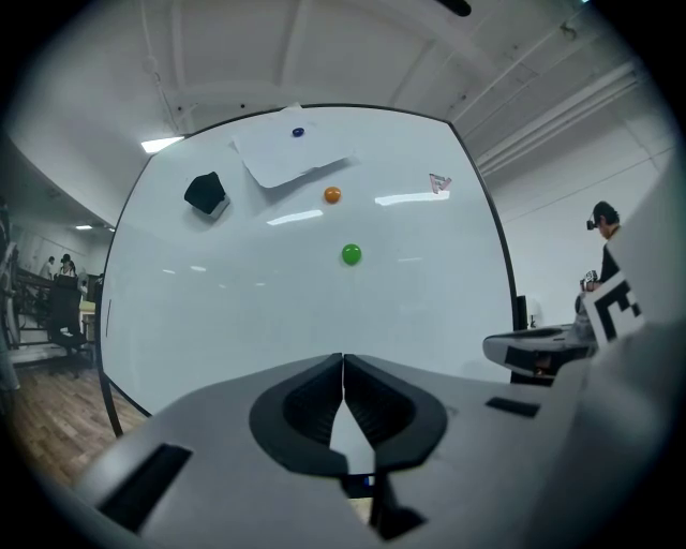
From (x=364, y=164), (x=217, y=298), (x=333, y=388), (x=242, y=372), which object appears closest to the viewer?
(x=333, y=388)

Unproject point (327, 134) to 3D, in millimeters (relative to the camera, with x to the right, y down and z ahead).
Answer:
(-38, -339, 320)

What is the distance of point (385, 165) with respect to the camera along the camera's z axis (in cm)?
29.9

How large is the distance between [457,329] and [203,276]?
0.454m

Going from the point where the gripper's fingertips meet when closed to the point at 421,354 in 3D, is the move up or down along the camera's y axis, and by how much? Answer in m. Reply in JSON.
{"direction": "down", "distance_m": 0.070}

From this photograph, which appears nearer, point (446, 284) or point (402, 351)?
point (402, 351)

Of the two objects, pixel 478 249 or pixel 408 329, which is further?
pixel 478 249

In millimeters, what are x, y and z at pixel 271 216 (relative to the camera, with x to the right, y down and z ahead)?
(-128, -105, 268)

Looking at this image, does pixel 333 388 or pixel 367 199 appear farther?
pixel 367 199

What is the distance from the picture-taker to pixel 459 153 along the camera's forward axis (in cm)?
32.7

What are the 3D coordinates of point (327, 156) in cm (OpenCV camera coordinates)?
(-3.1, -23.8, 28.2)

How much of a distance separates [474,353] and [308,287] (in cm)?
30.5

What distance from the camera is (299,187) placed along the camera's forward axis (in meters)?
0.282

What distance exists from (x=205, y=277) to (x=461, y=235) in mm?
485

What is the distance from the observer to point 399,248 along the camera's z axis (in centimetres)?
25.8

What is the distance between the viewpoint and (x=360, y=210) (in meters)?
0.272

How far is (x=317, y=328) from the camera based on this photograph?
0.753 feet

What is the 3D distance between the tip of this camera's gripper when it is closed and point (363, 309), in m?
0.128

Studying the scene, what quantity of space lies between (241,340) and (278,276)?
0.120 m

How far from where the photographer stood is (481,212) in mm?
283

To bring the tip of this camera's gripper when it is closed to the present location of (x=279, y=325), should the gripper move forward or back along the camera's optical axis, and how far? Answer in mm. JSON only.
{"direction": "forward", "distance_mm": 119}

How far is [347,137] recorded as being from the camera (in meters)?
0.319

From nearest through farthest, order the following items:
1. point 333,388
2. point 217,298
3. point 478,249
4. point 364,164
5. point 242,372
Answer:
point 333,388 → point 242,372 → point 217,298 → point 478,249 → point 364,164

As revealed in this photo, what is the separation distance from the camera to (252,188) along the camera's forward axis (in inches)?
11.13

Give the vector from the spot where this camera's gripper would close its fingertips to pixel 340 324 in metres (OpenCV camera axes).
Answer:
(-0.012, 0.020, 0.121)

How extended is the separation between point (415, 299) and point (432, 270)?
0.194ft

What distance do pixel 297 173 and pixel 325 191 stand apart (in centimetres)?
6.4
